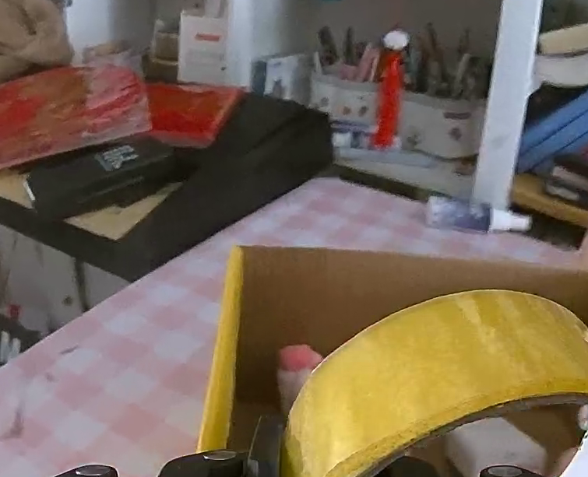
Prompt: Depth reading at the pink checked cloth at <116, 367> in cm? Leave out the unit.
Response: 39.3

Prompt: Depth reading at the yellow cardboard box at <225, 344> in cm? Leave out the unit.
Response: 24.5

Prompt: Depth reading at point <343, 451> in cm? Leave out the unit.
Response: 8.9

Prompt: Depth reading at point <445, 222> in cm? Leave out the unit.
Response: 61.7

Prompt: Depth reading at point <332, 433> in cm? Leave out the unit.
Response: 9.5

Prompt: Depth reading at point <482, 63> in cm? Leave out the unit.
Response: 79.9

Prompt: How far are the pink checked cloth at <116, 367> and the yellow cardboard box at <225, 344> from each other in cm? Leave out the unit.
Response: 18.3

Prompt: Let me know the depth of point <132, 325>. (Unit: cm) Leave out the unit.
Response: 43.8

